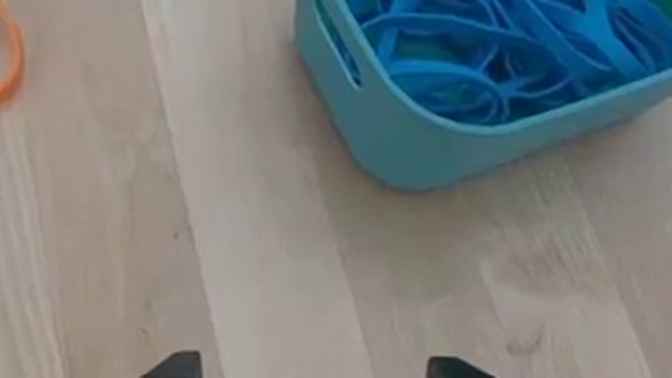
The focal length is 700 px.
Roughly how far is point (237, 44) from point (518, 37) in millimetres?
97

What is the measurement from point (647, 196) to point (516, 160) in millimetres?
50

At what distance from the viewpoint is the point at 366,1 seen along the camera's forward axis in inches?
10.34

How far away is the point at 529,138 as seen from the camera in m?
0.212

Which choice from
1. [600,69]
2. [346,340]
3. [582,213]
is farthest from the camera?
[582,213]

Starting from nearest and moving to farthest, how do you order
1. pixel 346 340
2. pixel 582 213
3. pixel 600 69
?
pixel 346 340, pixel 600 69, pixel 582 213

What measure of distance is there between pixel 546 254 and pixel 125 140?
150 millimetres

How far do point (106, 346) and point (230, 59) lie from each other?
0.113 metres

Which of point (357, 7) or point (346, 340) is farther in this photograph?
point (357, 7)

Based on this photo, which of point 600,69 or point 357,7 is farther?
point 357,7

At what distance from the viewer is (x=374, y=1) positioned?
26.3 centimetres

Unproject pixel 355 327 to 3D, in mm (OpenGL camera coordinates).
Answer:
(6, -45, -223)

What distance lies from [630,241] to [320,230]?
0.112 m

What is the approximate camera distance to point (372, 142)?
225 millimetres

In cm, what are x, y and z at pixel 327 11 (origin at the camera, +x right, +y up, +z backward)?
(-0.4, 5.4, -22.2)

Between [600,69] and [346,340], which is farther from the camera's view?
[600,69]

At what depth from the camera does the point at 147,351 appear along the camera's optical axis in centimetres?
20.4

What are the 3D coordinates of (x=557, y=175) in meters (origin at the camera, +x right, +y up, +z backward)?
(0.079, 0.004, -0.265)

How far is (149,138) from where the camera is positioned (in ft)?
0.771

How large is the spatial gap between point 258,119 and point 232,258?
53 mm

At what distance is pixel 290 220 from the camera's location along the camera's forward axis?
0.767ft

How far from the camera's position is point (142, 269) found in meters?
0.215

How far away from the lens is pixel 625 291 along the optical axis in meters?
0.251
